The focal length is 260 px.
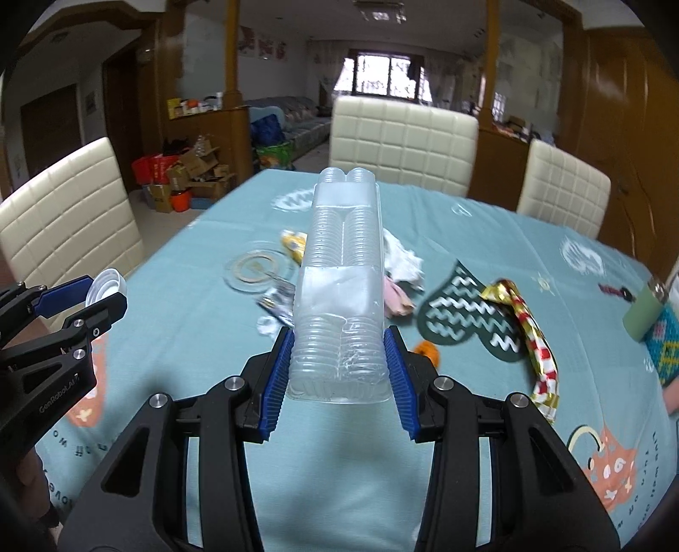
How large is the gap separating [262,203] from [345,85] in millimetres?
5728

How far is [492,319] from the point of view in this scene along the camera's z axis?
0.876ft

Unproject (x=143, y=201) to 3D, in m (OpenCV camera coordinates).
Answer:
(-2.242, -0.820, 2.305)

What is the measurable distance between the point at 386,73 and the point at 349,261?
19.712 feet

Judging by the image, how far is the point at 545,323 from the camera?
25.9cm

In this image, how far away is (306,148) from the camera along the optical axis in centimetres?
337.0

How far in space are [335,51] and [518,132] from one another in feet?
15.35

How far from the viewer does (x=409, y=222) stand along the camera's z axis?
16.92 inches

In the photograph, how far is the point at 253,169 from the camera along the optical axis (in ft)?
7.95

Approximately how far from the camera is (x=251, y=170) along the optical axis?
7.225 feet

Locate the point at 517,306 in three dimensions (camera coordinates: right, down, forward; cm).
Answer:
(19.3, 3.7, 23.2)

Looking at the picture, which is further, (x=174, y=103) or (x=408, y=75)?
(x=408, y=75)

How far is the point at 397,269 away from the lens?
28.4 cm

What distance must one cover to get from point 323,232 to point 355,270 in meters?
0.03

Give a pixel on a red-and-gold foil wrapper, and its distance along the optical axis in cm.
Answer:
(531, 331), 20.2 cm

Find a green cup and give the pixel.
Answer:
(643, 312)

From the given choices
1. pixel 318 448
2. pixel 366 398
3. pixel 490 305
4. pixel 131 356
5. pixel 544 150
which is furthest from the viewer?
pixel 544 150

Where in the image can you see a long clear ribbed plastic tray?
[342,293]

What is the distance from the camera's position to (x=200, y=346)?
0.732ft
